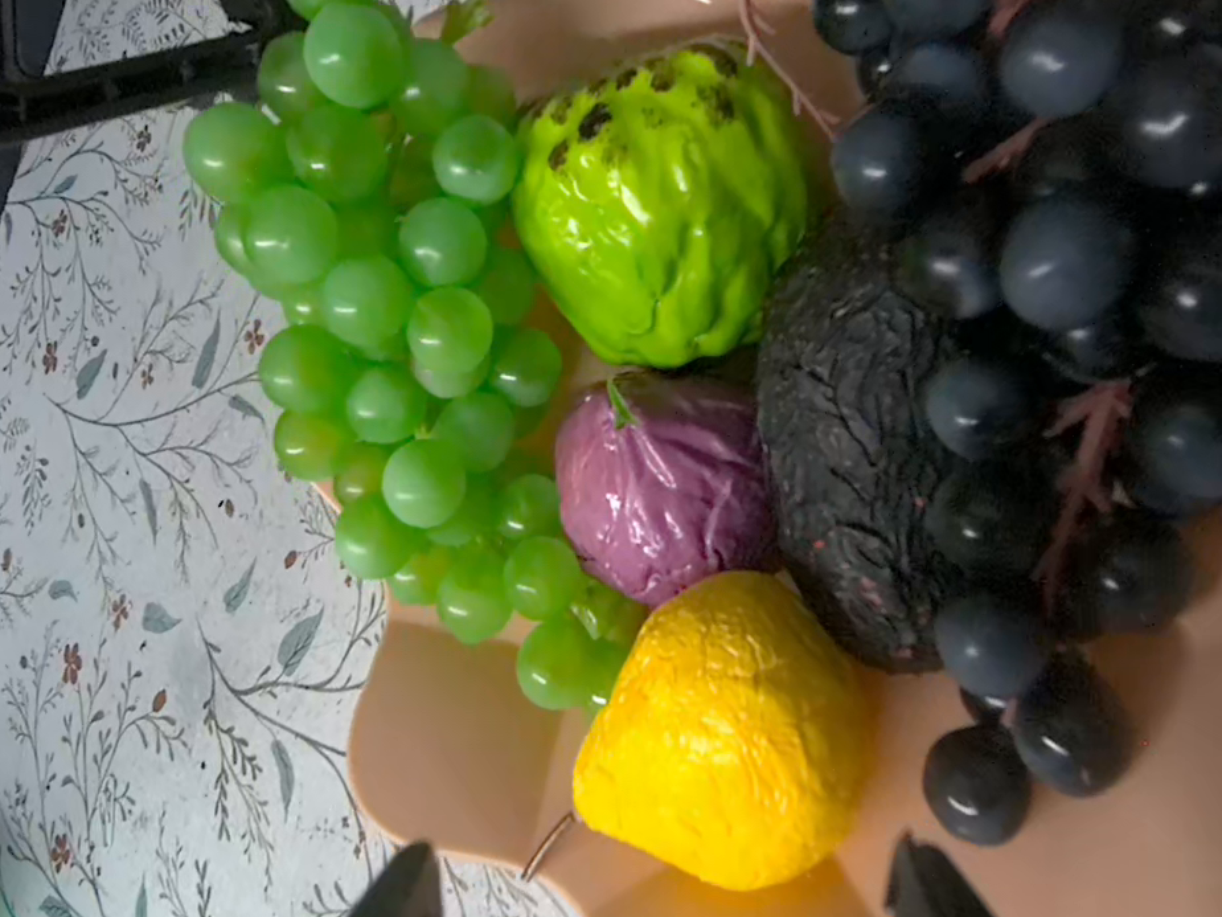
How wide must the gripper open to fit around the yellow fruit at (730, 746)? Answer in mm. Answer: About 48 millimeters across.
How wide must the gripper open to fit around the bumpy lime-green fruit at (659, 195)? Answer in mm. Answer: About 60 millimeters across.
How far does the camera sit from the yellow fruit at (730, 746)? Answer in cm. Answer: Somewhere near 15.7 centimeters.
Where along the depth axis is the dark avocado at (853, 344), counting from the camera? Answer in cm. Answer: 16.7 centimeters.
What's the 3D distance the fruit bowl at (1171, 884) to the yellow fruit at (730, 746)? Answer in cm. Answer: approx 6.9 centimeters
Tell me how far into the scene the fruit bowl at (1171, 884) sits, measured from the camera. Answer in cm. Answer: Maybe 12.5 centimeters.
